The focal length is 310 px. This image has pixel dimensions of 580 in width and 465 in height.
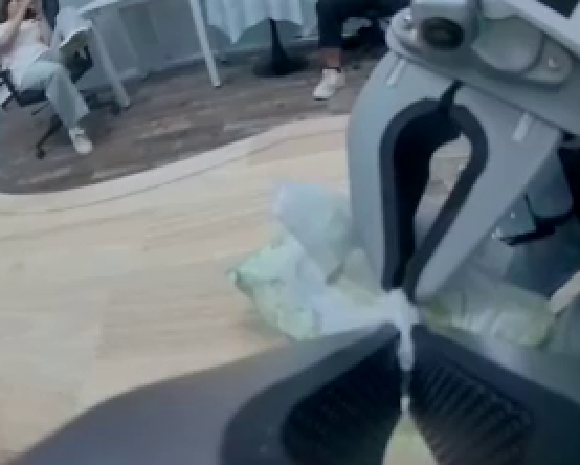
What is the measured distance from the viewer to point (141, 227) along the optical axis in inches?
12.89

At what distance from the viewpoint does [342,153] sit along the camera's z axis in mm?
333

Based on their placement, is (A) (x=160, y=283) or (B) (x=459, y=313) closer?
(B) (x=459, y=313)

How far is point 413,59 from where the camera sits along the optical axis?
0.106 meters

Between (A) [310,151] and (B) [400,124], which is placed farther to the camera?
(A) [310,151]

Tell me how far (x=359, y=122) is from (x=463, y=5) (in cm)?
6.5

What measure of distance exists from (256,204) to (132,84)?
2.951 metres

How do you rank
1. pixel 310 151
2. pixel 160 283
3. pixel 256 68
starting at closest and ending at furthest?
pixel 160 283
pixel 310 151
pixel 256 68

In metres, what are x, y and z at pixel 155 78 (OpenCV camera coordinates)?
(-1.225, -1.258, 2.587)

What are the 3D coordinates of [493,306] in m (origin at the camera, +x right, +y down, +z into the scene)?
(0.099, 0.042, 0.137)

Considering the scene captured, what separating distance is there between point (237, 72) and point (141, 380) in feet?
8.151

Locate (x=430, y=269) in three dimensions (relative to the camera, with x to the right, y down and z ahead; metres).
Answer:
(0.053, 0.016, 0.114)

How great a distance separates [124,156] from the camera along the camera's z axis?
1.919 meters

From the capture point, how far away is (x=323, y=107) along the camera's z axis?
178.0 centimetres

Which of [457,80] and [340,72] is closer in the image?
[457,80]

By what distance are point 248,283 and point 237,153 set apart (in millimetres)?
214

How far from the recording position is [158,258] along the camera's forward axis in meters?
0.296

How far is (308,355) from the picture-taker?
3.54 inches

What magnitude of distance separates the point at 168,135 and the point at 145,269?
187.6 centimetres

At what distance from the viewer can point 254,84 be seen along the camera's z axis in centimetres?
213.3

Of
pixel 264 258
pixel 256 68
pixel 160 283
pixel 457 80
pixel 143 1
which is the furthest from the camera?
pixel 256 68

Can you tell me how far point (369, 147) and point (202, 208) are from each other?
23.3 cm

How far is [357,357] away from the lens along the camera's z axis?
3.45 inches
